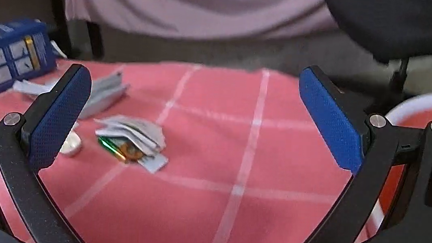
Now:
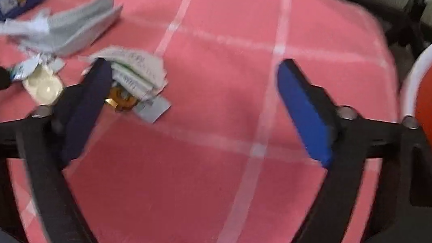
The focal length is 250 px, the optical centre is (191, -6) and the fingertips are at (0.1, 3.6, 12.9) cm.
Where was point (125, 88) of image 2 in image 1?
[133, 144]
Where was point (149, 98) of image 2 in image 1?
[152, 154]
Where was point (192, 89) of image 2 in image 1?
[186, 150]
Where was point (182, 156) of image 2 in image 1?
[177, 194]
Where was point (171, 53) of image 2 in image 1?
[169, 124]
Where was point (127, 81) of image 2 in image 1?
[135, 139]
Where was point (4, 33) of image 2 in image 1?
[20, 91]
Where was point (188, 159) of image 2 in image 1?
[181, 197]
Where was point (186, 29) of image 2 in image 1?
[181, 106]
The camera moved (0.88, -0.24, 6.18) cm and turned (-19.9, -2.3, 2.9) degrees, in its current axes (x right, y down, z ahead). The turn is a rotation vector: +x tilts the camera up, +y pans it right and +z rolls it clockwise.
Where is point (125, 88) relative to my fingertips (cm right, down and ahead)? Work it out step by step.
Match in image 1: (133, 144)
Lens distortion: too large to triangulate
Depth by eye: about 16.5 cm
Right of the camera: about -4.8 cm
Down from the camera: about 6.7 cm
From the fingertips = (right, down, depth) - fingertips = (-4.8, 6.7, 16.5) - (0.1, 3.6, 12.9) = (-4.9, 3.1, 3.6) cm
Would closing now pinch that exact spot? no
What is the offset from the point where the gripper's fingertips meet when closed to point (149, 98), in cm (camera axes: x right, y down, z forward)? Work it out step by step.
Match in image 1: (152, 154)
Lens distortion: too large to triangulate
Depth by eye: about 16.7 cm
Right of the camera: about -3.1 cm
Down from the camera: about 7.5 cm
From the fingertips = (right, down, depth) - fingertips = (-3.1, 7.5, 16.7) - (0.1, 3.6, 12.9) = (-3.2, 3.9, 3.8) cm
Would closing now pinch that exact spot? no
